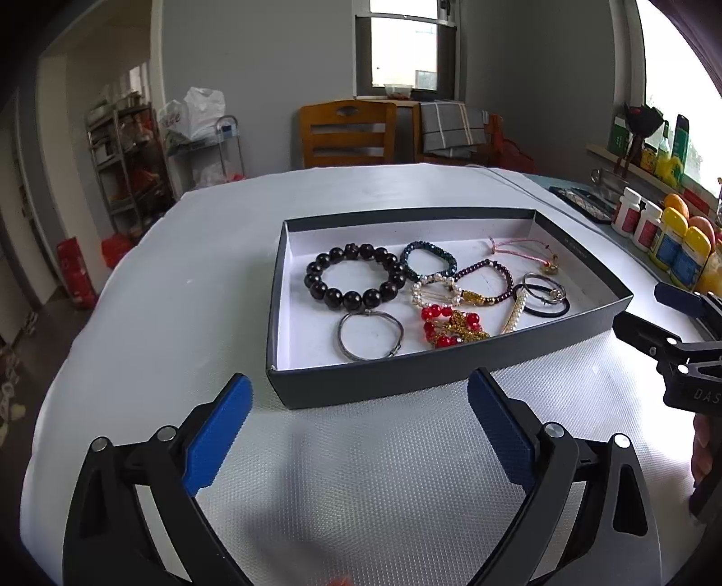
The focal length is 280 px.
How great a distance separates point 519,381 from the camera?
0.520 feet

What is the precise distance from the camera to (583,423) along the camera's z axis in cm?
12.6

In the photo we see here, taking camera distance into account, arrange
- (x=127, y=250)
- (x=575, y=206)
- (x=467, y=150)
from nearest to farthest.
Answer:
(x=575, y=206) < (x=467, y=150) < (x=127, y=250)

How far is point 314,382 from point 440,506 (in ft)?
0.304

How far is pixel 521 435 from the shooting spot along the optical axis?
2.59 inches

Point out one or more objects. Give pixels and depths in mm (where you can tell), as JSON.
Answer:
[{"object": "white table", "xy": [190, 280], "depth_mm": 253}, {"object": "thin silver bangle", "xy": [371, 336]}, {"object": "small pearl ring bracelet", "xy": [436, 293]}, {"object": "black bead bracelet", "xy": [354, 282]}, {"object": "dark shallow tray", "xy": [451, 368], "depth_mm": 147}, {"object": "dark blue beaded bracelet", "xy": [429, 260]}]

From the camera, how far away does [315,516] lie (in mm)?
104

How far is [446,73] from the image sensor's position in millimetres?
1025

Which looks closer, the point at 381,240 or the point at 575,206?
the point at 381,240

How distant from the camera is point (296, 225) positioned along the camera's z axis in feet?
0.830

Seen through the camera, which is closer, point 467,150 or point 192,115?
point 192,115

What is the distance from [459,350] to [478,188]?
0.424 meters

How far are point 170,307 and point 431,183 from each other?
0.445 meters

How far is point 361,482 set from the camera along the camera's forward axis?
0.119 m

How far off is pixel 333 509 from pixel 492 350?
0.399 ft

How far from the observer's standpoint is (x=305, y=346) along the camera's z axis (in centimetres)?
18.6

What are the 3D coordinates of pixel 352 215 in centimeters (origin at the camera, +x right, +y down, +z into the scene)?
(-0.8, -7.9, 25.8)

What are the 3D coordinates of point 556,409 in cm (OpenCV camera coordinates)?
(12.9, 7.3, 13.9)
